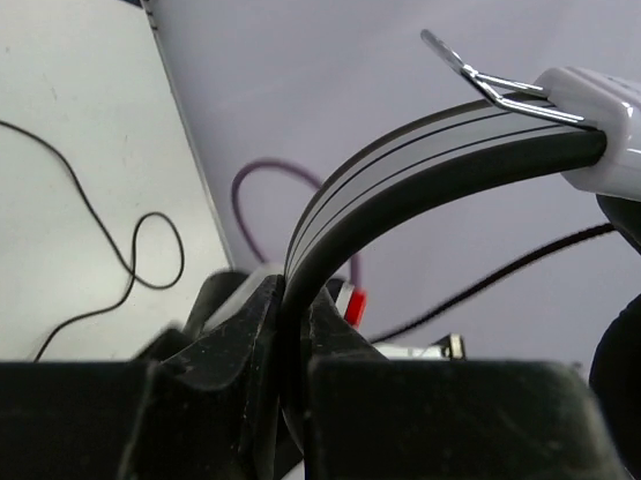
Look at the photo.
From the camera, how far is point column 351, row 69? Approx. 81.9 centimetres
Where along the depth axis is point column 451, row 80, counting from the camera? Approx. 77.2 centimetres
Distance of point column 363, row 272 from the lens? Approx. 84.6 centimetres
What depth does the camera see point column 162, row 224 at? Approx. 74.2 centimetres
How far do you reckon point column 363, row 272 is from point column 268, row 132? Approx. 33.1 centimetres
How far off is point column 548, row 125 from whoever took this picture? Approx. 9.5 centimetres
